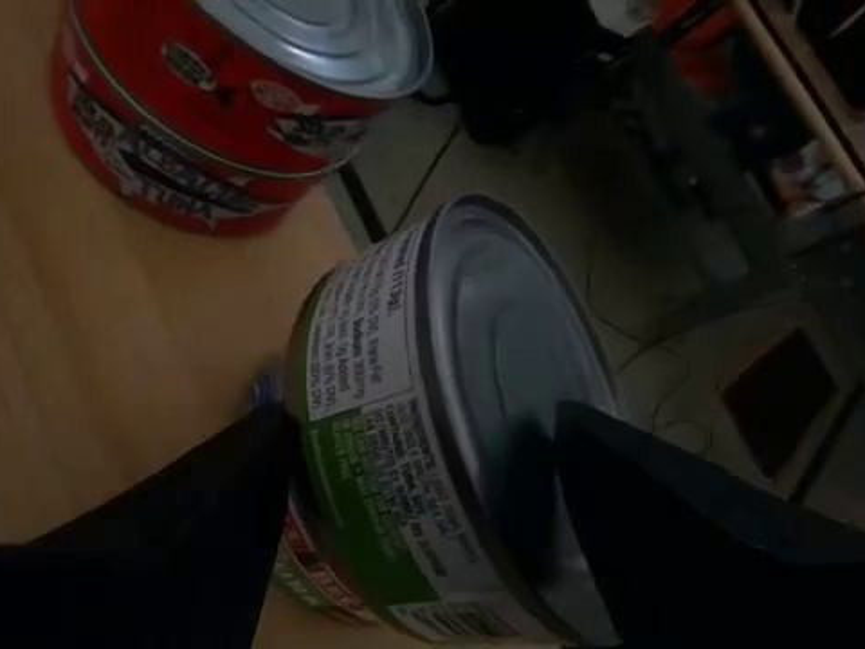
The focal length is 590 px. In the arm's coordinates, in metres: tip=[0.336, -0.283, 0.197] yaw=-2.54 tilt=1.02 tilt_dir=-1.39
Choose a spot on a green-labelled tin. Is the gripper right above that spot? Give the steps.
Green-labelled tin: at (464, 424)
Going straight down, the gripper lands at: (425, 426)
Error right in the image ≈ -0.009 m, after correcting for the viewing angle (in raw pixels, the point is right of the landing spot)
Error up in the image ≈ -0.008 m
Image right, in the arm's axes = (cos(yaw), sin(yaw)) = (cos(-2.54), sin(-2.54)) = (-0.824, -0.566)
Image up, in the arm's axes = (-sin(yaw), cos(yaw)) = (0.566, -0.824)
Move = error right · image right + error up · image up = -0.009 · (-0.824, -0.566) + (-0.008) · (0.566, -0.824) = (0.003, 0.012) m
Goal = tip + move = (0.336, -0.283) + (0.003, 0.012) = (0.339, -0.271) m
Length of the move = √(0.003² + 0.012²) = 0.012 m
Lined up (within 0.02 m)? 0.012 < 0.02, so yes
